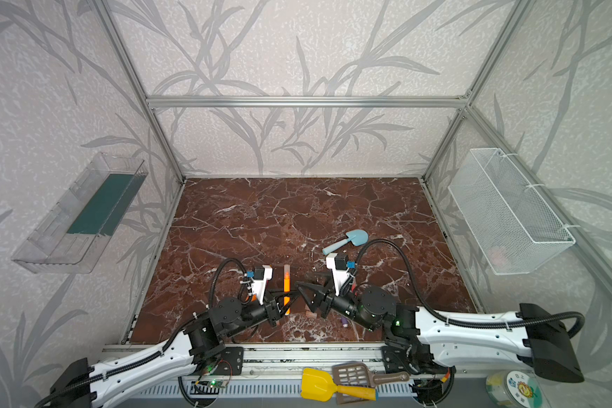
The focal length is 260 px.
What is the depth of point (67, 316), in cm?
65.9
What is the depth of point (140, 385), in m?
0.541
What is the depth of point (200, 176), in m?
1.270
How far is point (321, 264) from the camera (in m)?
0.955
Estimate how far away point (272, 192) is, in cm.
118.5
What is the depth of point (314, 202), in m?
1.145
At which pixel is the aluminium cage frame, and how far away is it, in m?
(234, 349), 0.767 m
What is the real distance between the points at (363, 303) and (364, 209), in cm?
64.3
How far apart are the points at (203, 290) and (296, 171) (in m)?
0.669
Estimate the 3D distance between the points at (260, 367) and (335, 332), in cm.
24.4
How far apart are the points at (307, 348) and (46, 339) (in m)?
0.659
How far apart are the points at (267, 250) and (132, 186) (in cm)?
49.8
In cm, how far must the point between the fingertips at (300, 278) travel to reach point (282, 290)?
7.3
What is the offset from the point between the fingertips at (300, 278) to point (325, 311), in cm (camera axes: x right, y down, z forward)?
5.4, 5.2, -7.8
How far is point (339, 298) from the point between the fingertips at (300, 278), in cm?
11.4
